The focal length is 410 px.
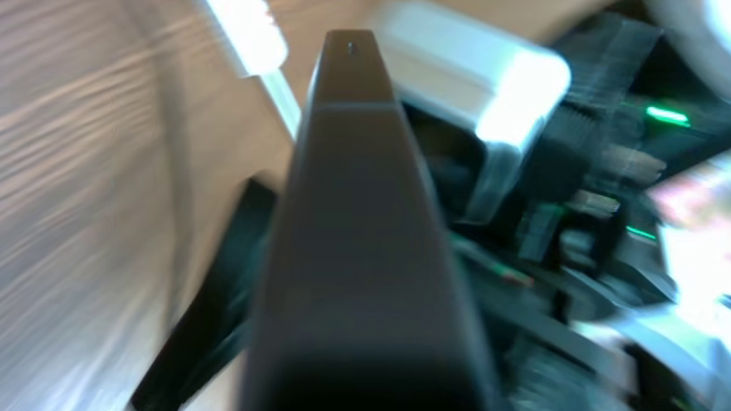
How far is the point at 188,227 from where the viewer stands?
1.304ft

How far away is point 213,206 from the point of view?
426mm

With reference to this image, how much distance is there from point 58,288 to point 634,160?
0.367 m

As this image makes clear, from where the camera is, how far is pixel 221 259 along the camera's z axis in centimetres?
12.6

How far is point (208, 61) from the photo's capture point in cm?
43.7

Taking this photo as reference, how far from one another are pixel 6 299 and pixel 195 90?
0.811 ft

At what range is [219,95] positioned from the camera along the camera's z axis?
0.448m

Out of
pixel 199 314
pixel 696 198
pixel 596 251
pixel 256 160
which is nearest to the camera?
pixel 199 314

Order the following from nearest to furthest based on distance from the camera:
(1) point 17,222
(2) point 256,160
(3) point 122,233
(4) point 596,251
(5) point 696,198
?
(4) point 596,251 → (1) point 17,222 → (3) point 122,233 → (2) point 256,160 → (5) point 696,198

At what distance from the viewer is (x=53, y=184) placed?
11.67 inches

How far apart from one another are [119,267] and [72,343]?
0.213 ft

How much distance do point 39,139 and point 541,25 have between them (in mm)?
730

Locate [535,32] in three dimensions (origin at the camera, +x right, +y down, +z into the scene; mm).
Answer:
(292, -299, 718)

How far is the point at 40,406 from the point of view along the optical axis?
0.277 m

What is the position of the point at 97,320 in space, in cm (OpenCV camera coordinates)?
(-21.3, 9.2, 31.6)

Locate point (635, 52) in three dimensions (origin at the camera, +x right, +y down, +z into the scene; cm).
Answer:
(9.2, -5.2, 14.2)

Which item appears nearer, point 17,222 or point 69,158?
point 17,222

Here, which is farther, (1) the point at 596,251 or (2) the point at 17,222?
(2) the point at 17,222

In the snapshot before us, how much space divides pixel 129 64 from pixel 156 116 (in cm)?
4.8

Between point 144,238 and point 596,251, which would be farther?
point 144,238

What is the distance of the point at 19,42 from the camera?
0.285 m

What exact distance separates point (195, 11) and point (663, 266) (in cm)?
45.9

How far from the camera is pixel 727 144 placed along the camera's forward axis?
0.156 meters
